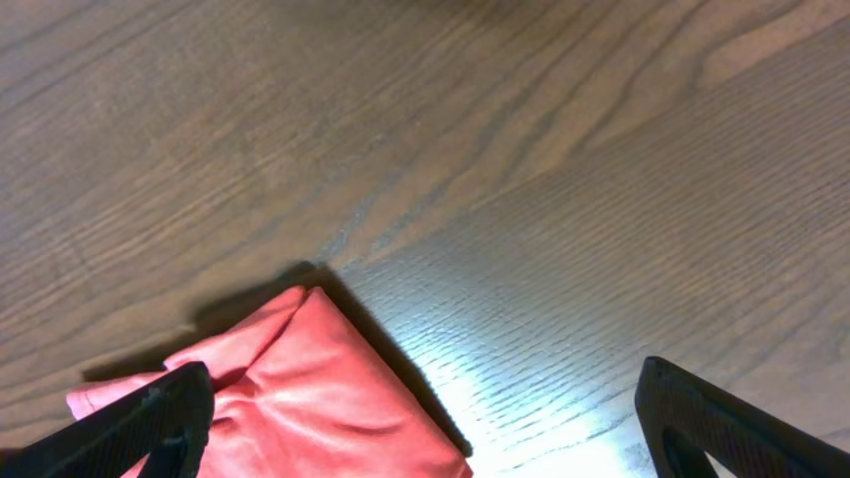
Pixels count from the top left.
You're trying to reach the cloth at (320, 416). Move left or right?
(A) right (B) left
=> B
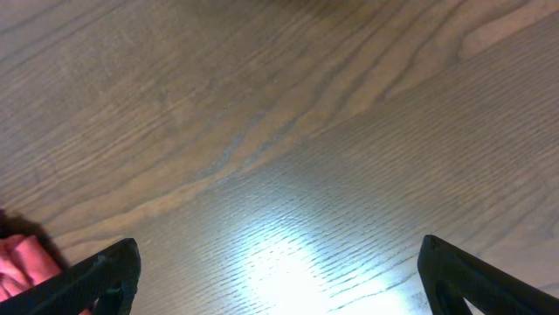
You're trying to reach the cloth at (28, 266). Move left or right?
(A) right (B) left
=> B
